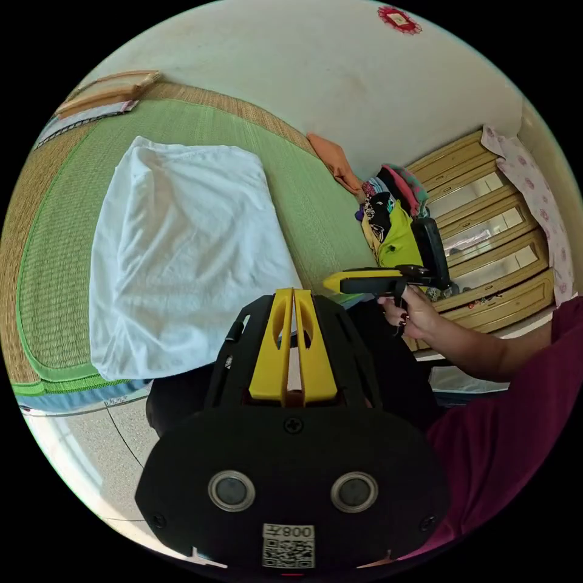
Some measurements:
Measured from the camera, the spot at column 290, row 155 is 0.518 m away.
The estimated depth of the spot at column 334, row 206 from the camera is 0.582 m.
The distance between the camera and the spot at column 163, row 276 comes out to 0.154 m.
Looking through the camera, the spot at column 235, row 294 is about 0.217 m away.
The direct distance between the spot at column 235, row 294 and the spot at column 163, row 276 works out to 0.094 m.
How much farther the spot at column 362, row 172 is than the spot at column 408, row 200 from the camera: 0.236 m.
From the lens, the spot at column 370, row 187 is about 1.086 m away.
